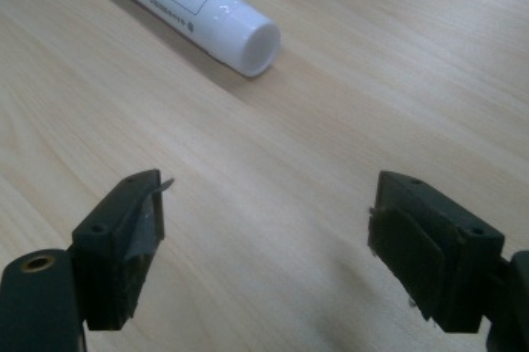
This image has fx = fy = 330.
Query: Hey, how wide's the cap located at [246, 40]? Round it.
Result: 0.03 m.
